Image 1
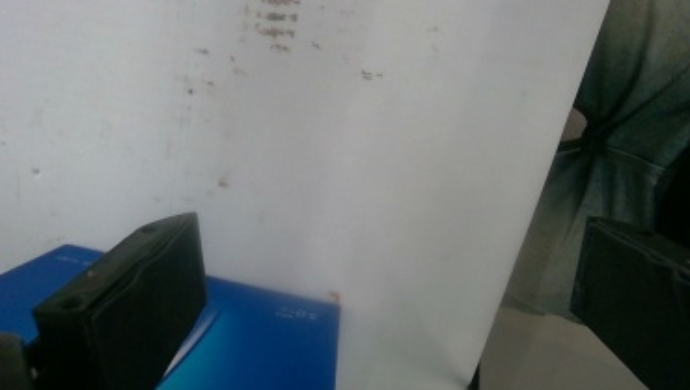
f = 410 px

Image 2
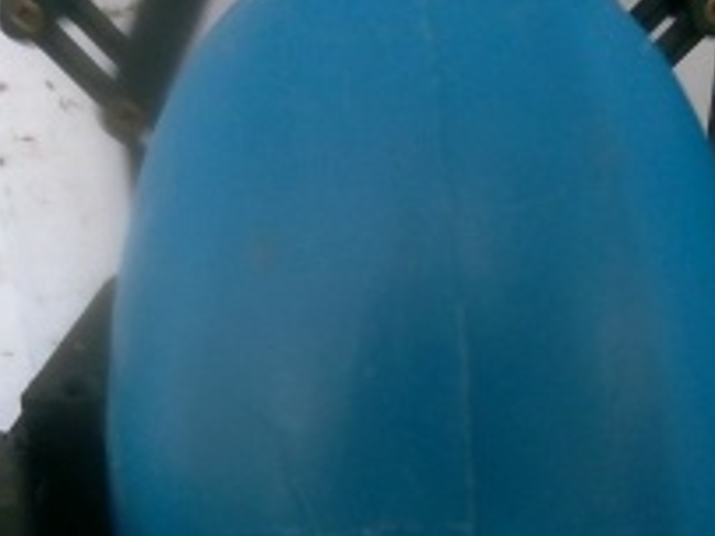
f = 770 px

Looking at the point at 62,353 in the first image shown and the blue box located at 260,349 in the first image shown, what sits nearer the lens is the point at 62,353 in the first image shown.
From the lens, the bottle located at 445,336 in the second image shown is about 6.6 centimeters away.
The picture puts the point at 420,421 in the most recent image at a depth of 6.6 centimeters.
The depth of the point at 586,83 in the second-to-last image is 45.8 centimeters.
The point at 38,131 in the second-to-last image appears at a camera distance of 32.6 centimeters.
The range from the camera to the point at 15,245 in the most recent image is 33.5 centimeters.
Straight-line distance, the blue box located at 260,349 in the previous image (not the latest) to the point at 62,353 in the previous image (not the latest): 22.7 centimeters.
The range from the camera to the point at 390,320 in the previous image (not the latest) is 36.1 centimeters.
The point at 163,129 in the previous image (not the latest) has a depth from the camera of 32.4 centimeters.
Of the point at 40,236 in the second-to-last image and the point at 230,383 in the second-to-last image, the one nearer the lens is the point at 230,383 in the second-to-last image.
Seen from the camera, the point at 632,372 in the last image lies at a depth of 6.7 centimeters.
